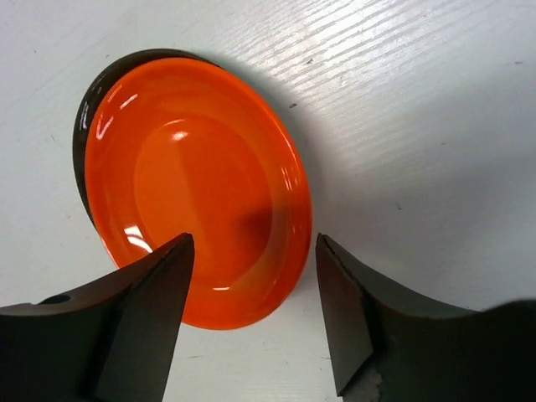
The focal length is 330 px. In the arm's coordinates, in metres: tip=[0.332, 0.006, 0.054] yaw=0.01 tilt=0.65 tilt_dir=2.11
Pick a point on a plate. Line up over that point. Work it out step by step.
Plate: pixel (193, 185)
Spot straight below the gripper: (277, 219)
Offset right in the image ≈ -0.055 m
Offset up in the image ≈ 0.013 m
Image right, in the arm's axes = (cos(yaw), sin(yaw)) = (cos(0.01), sin(0.01)) = (1.000, 0.010)
Image up, in the arm's axes = (-sin(yaw), cos(yaw)) = (-0.010, 1.000)
Move = offset right × image right + offset up × image up = -0.055 × (1.000, 0.010) + 0.013 × (-0.010, 1.000) = (-0.055, 0.012) m
Target = tip + move = (0.332, 0.006) + (-0.055, 0.012) = (0.277, 0.018) m
Distance to move = √((-0.055)² + 0.012²) = 0.056 m
Lined up to begin with (within 0.02 m)? 0.056 ≥ 0.02, so no
